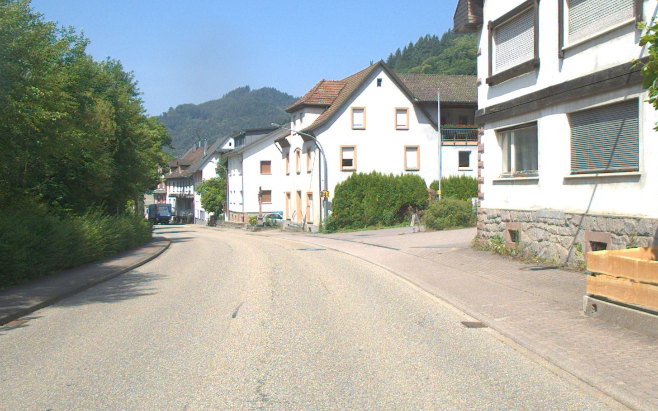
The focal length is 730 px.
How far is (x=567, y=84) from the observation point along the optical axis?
53.2 ft

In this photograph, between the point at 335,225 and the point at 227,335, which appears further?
the point at 335,225

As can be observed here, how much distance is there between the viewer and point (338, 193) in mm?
48347

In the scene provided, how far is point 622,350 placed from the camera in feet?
25.3

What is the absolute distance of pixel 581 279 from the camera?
1406 centimetres

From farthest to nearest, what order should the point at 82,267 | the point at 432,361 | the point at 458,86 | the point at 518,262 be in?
the point at 458,86 → the point at 82,267 → the point at 518,262 → the point at 432,361

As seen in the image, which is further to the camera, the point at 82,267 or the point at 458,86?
the point at 458,86

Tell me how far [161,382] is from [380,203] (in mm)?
42380

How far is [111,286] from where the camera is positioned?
642 inches

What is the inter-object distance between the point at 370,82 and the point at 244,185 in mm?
26531

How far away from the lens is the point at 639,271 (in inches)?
343

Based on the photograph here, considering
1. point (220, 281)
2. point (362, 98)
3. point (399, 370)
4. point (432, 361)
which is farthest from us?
point (362, 98)

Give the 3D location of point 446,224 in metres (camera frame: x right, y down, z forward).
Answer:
(5.94, 0.95, 36.97)

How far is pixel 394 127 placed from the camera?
178 feet

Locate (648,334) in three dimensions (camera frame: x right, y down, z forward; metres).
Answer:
(3.69, 1.42, 8.38)

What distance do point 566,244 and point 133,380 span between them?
12.1 metres

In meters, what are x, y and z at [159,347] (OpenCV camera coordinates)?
(-1.95, 1.56, 8.42)

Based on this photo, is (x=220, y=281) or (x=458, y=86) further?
(x=458, y=86)

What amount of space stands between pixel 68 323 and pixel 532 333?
21.9ft

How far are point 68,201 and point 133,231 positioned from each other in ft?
9.71

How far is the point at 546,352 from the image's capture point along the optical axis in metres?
8.08

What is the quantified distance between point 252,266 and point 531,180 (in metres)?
7.73

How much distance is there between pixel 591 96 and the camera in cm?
1540
